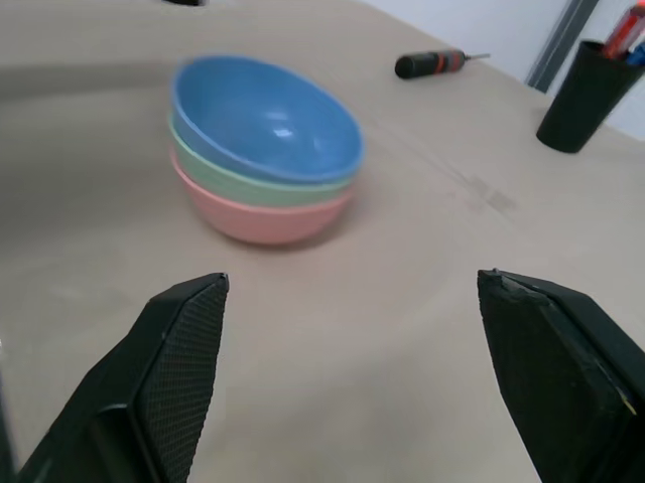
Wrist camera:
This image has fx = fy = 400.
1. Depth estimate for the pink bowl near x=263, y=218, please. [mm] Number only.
255
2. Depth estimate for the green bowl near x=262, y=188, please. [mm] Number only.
240
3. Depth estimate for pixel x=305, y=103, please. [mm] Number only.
336
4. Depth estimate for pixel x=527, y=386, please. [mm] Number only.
75
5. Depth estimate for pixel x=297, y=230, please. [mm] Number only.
273
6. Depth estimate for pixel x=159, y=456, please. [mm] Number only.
62
